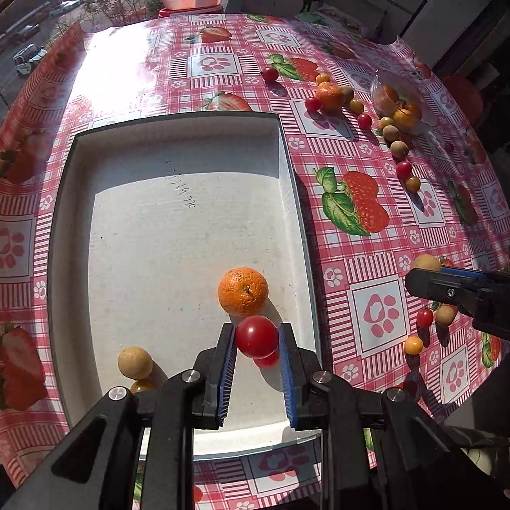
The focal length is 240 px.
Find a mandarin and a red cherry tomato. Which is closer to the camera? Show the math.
Mandarin: at (243, 291), depth: about 16.4 cm
Red cherry tomato: at (255, 339), depth: about 10.5 cm
Comparison: 10.5 < 16.4
Answer: red cherry tomato
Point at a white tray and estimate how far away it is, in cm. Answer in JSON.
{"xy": [176, 235], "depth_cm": 19.3}
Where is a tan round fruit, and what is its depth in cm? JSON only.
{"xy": [135, 362], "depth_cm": 14.8}
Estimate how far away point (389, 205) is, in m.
0.244
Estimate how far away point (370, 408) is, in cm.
6.4
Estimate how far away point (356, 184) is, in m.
0.242
